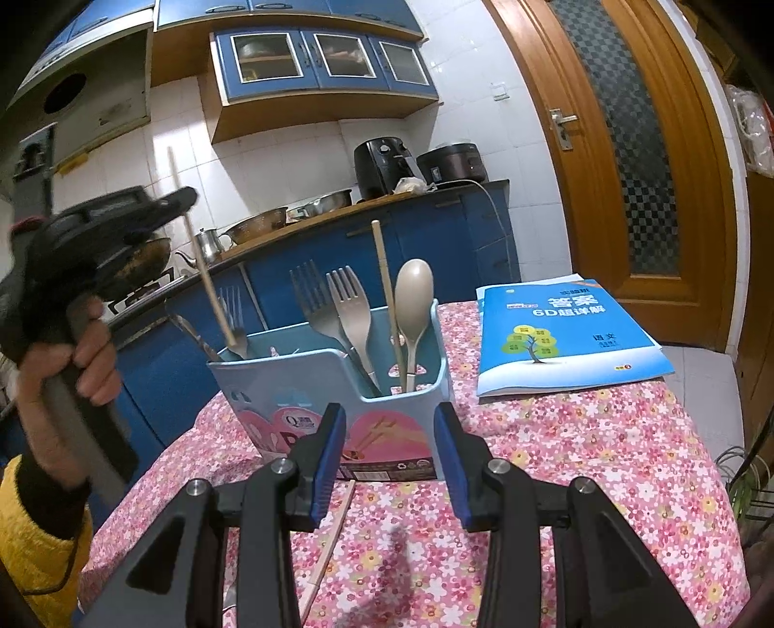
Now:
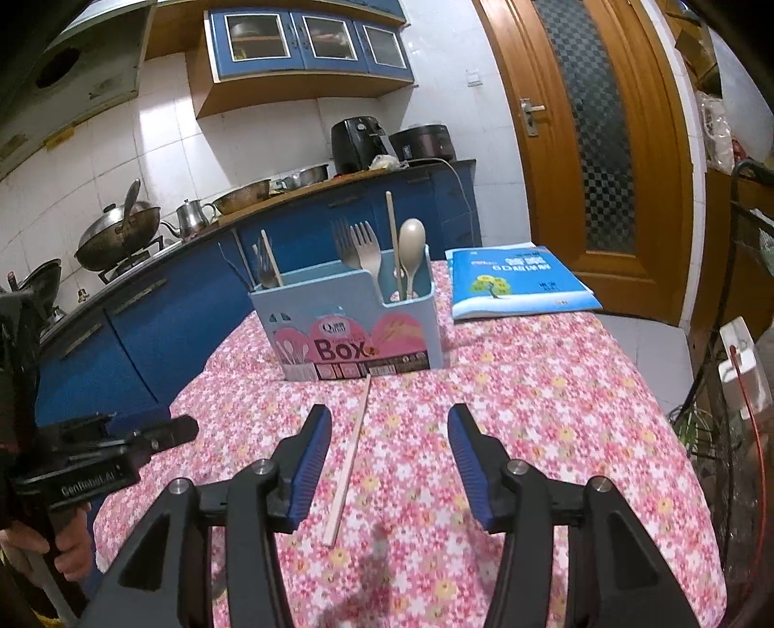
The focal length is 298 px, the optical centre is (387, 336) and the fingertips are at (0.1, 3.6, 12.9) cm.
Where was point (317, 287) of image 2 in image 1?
[276, 367]
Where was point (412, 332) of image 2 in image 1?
[409, 435]
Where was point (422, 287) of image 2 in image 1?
[429, 359]
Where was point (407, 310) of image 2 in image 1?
[398, 408]
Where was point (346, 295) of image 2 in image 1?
[311, 381]
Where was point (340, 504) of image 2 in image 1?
out of view
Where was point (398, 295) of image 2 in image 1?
[398, 370]
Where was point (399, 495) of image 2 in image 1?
out of view
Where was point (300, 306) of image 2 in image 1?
[260, 388]
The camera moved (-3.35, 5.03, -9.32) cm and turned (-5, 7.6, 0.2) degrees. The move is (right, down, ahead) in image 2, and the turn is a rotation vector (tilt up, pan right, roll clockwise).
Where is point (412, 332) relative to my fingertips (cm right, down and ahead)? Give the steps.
In image 1: (409, 435)
Lens distortion: small
Corrected for the turn = (409, 435) rotated by (5, -7.6, -0.2) degrees = (370, 407)
Parallax in y = 407 - 332 = 75 px
Pixels from centre = 407 - 336 = 71 px
Depth = (focal length * move down - pixels from centre * move ahead) / parallax = (298 * 5.03 - 71 * (-9.32)) / 75 = (1498.94 - (-661.72)) / 75 = 2160.66 / 75 = 28.8 cm
Right of the camera = (x - centre x) * depth / focal length = (412 - 387) * 28.8 / 298 = 2.4 cm
Down from the camera = (y - centre y) * depth / focal length = (332 - 336) * 28.8 / 298 = -0.4 cm
Offset = (right, down, depth) - fingertips = (2.4, -0.4, 28.8) - (0.1, 3.6, 12.9) = (2.3, -4.0, 15.9) cm
Would closing now pinch that exact spot? no
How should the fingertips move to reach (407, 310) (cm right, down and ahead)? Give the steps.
In image 1: (398, 408)
Lens distortion: small
Corrected for the turn = (398, 408) rotated by (5, -7.6, -0.2) degrees = (359, 381)
Parallax in y = 381 - 310 = 71 px
Pixels from centre = 381 - 336 = 45 px
Depth = (focal length * move down - pixels from centre * move ahead) / parallax = (298 * 5.03 - 45 * (-9.32)) / 71 = (1498.94 - (-419.4)) / 71 = 1918.34 / 71 = 27.0 cm
Right of the camera = (x - centre x) * depth / focal length = (407 - 387) * 27.0 / 298 = 1.8 cm
Down from the camera = (y - centre y) * depth / focal length = (310 - 336) * 27.0 / 298 = -2.4 cm
Offset = (right, down, depth) - fingertips = (1.8, -2.4, 27.0) - (0.1, 3.6, 12.9) = (1.7, -6.0, 14.1) cm
Would closing now pinch that exact spot? no
